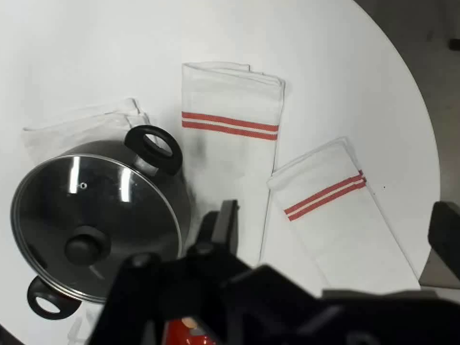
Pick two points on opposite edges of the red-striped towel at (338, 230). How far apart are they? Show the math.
Real size ≈ 14.4 cm
Edges: (304, 247), (379, 210)
Apparent size = √((379 − 304)² + (247 − 210)²) = 84 px
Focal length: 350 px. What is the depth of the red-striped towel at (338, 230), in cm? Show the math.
Distance = focal length × real size / apparent size = 350 × 14.4 / 84 = 60.0 cm
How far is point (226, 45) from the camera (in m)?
0.51
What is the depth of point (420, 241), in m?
0.62
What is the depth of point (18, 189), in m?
0.49
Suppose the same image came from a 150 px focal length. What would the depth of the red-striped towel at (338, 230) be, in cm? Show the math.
Distance = focal length × real size / apparent size = 150 × 14.4 / 84 = 25.7 cm
